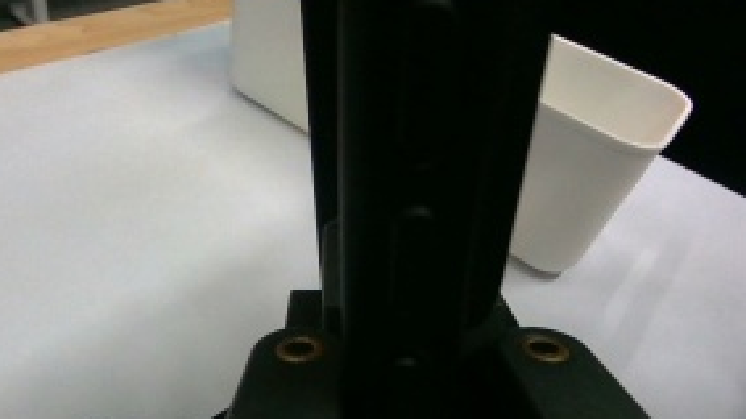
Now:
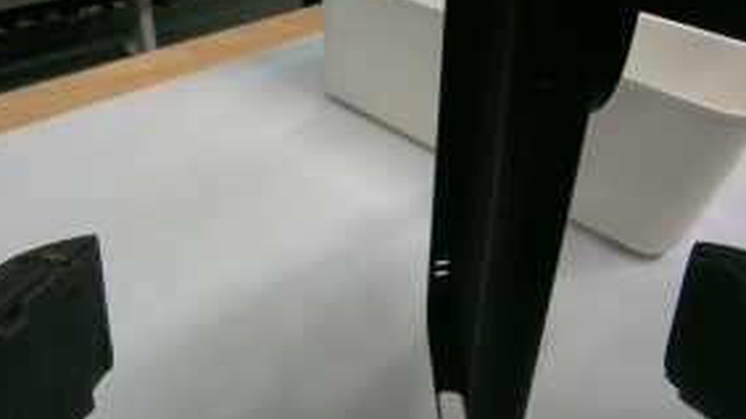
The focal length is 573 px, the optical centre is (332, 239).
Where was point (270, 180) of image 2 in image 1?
[168, 182]
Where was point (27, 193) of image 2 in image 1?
out of view
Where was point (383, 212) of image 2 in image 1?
[290, 222]
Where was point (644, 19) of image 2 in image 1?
[559, 42]
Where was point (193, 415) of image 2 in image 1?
out of view
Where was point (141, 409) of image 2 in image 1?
out of view
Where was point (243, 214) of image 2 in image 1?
[137, 220]
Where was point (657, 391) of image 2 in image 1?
hidden
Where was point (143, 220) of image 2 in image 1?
[19, 224]
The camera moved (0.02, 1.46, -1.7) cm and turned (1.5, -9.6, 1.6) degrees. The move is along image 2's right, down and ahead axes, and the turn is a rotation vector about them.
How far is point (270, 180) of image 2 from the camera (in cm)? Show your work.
In image 1: (168, 182)
Lens distortion: small
Without the rotation = (168, 182) rotated by (-1.5, 9.6, -1.6) degrees = (267, 202)
Parallax in y = 202 − 180 = 22 px
Pixels from centre = 202 − 239 = -37 px
Depth = (focal length × move down − pixels from centre × move ahead) / parallax = (573 × 1.46 − (-37) × (-1.7)) / 22 = (836.58 − 62.9) / 22 = 773.68 / 22 = 35.2 cm
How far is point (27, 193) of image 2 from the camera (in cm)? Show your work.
In image 1: out of view, so can't triangulate
Estimated depth ≈ 32.9 cm
